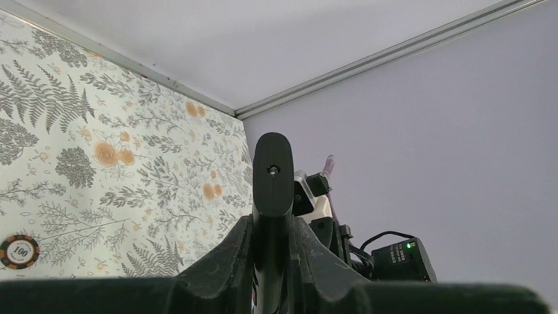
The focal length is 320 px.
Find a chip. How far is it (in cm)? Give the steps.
Pixel: (19, 252)
Opposite edges: (18, 234), (18, 269)
Apparent size = 269 - 234 = 35 px
Real size: about 3.9 cm
Distance from the camera = focal length * real size / apparent size = 320 * 3.9 / 35 = 35.7 cm
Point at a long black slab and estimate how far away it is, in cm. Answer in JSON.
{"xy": [273, 176], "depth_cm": 11.2}
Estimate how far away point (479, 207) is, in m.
0.75
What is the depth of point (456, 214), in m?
0.77
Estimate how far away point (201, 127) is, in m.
0.78
